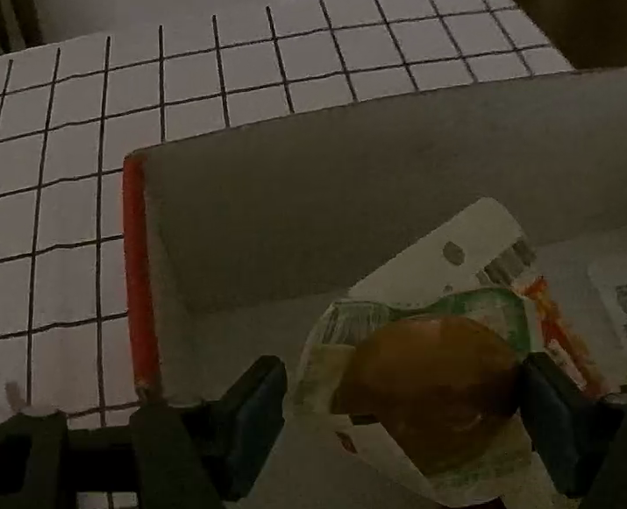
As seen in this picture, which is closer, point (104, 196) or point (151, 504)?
point (151, 504)

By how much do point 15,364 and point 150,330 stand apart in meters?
0.15

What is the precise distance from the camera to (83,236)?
33.1 cm

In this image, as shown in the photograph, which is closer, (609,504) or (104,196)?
(609,504)

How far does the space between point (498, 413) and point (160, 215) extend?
0.481ft

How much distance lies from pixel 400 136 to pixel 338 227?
0.05 metres

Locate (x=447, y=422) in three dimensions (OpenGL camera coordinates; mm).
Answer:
(28, -37, -137)

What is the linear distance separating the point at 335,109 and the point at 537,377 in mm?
124

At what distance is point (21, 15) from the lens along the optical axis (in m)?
0.90

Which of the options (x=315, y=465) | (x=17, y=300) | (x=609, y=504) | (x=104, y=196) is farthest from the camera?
(x=104, y=196)

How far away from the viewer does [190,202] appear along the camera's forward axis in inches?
9.30

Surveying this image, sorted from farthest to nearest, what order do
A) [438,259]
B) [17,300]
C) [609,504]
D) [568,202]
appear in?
[17,300]
[568,202]
[438,259]
[609,504]

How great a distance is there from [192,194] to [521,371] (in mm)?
139

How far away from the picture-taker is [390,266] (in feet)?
0.59

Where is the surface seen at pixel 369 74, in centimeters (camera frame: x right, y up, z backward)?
(3.3, 11.0, -39.3)

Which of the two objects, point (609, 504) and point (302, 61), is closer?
point (609, 504)

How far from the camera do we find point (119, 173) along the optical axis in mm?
356

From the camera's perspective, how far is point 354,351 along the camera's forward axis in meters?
0.14

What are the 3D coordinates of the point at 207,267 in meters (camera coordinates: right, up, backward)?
(-0.044, -0.006, -0.267)

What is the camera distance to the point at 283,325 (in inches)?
11.54

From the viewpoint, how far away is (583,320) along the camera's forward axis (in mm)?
282

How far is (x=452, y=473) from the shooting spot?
0.478ft

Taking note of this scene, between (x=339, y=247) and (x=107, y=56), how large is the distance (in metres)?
0.25
